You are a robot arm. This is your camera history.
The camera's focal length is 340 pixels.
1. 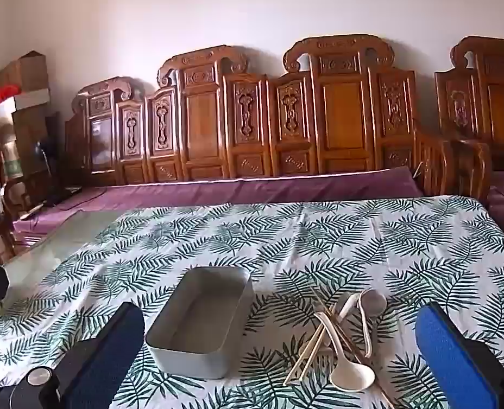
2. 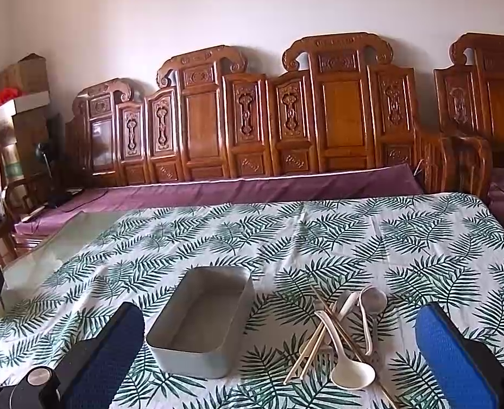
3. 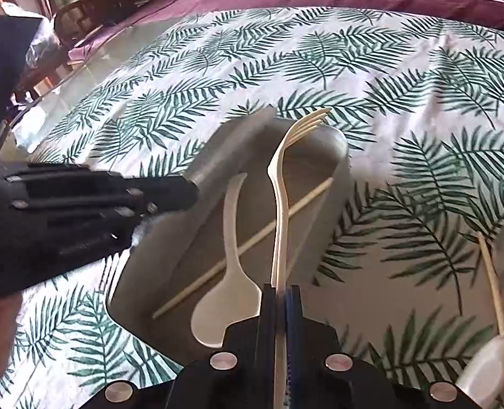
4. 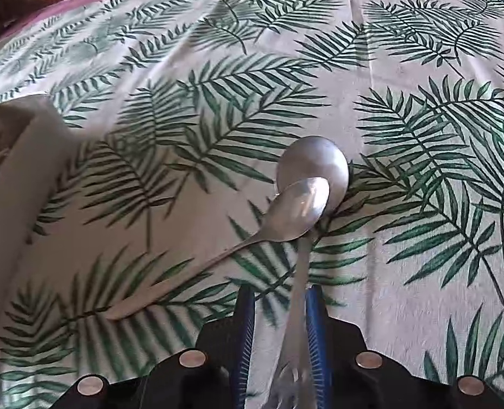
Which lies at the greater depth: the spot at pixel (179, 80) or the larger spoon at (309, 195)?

The spot at pixel (179, 80) is the more distant one.

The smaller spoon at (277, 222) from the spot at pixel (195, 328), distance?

I get 0.07m.

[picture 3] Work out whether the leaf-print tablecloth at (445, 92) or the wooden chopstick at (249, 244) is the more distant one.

My answer is the leaf-print tablecloth.

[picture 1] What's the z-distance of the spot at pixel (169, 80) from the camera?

I'd estimate 1.70m.

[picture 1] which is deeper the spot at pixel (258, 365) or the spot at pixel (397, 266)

The farther one is the spot at pixel (397, 266).

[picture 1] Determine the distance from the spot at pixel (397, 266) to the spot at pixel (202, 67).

1.43m

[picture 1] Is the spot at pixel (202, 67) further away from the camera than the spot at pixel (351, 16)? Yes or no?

yes

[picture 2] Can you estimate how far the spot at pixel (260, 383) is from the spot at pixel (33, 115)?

The distance is about 2.21m.

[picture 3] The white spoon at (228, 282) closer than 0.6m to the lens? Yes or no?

yes

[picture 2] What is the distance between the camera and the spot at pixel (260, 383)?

About 0.40m from the camera.

